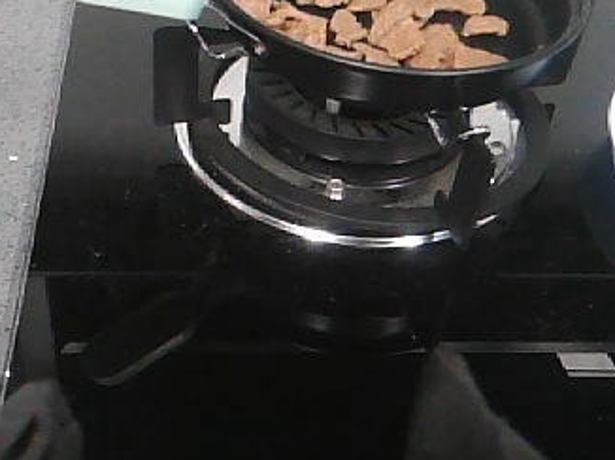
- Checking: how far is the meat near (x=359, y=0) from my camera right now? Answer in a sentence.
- The distance from the camera to the meat near (x=359, y=0) is 418 mm.
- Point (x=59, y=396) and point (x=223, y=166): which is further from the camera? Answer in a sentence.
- As for point (x=59, y=396) and point (x=223, y=166), the farther away is point (x=223, y=166).
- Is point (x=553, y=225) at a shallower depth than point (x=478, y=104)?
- No.
